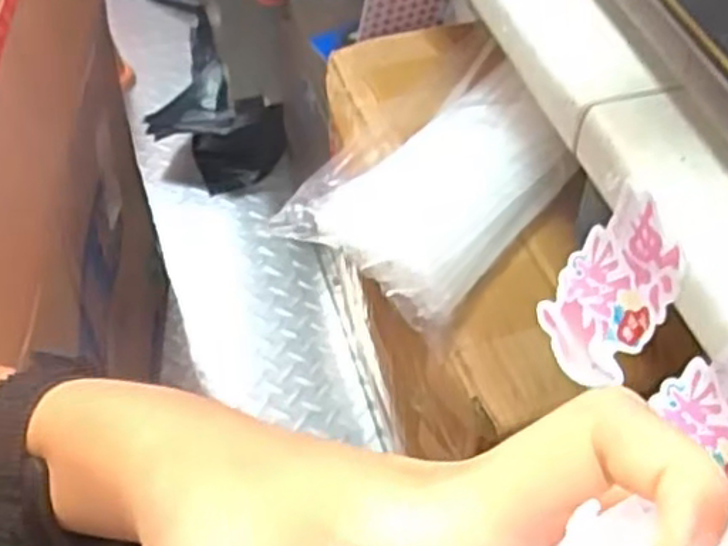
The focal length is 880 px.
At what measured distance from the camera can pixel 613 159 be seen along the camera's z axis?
1.096 feet

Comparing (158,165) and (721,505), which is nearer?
(721,505)

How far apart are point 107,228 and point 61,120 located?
0.243 metres

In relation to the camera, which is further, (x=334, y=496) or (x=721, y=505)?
(x=334, y=496)

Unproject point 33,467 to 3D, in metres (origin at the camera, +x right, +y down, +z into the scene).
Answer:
(-0.092, 0.054, 0.245)

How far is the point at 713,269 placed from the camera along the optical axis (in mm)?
294

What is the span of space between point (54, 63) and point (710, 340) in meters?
0.669

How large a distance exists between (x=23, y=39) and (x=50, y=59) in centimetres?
3.6

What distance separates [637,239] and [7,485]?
0.749 feet

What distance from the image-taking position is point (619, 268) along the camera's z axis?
1.133ft

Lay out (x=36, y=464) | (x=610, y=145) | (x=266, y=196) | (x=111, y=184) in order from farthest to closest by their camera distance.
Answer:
(x=266, y=196)
(x=111, y=184)
(x=610, y=145)
(x=36, y=464)

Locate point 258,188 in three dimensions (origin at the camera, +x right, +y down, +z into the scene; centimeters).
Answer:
(-17.8, -14.2, 147.9)

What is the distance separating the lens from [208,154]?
4.893 feet

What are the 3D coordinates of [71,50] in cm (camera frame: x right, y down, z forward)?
(-27.4, -20.9, 82.9)

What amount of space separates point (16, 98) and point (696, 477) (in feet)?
2.234

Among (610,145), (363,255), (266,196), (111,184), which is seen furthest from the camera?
(266,196)

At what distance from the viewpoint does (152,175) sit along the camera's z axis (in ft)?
4.973

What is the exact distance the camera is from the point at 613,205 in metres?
0.343

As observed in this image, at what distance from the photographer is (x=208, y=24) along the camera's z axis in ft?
5.463

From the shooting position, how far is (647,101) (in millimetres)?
352

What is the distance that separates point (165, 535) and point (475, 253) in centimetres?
29.7

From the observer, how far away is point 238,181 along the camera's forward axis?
148.6 cm

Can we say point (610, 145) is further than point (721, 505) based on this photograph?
Yes
